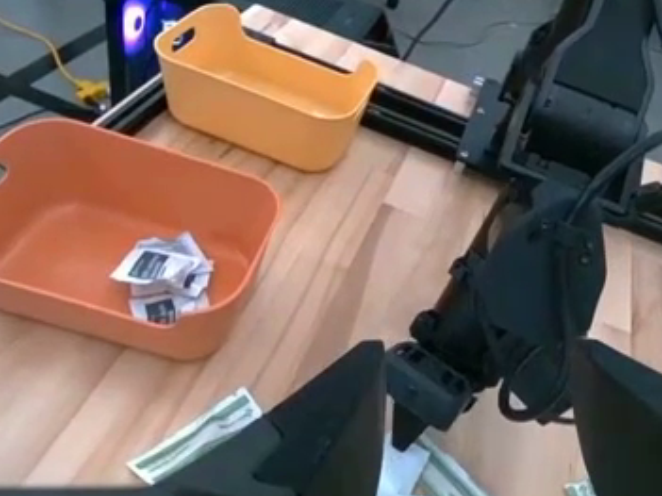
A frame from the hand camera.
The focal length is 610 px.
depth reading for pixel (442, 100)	78 cm.
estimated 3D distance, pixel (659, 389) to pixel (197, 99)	59 cm.
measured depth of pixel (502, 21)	321 cm.
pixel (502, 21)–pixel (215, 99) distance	300 cm.
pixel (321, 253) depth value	56 cm.
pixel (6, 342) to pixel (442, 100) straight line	55 cm.
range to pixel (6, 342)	45 cm.
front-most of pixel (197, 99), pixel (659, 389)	Pixel (659, 389).
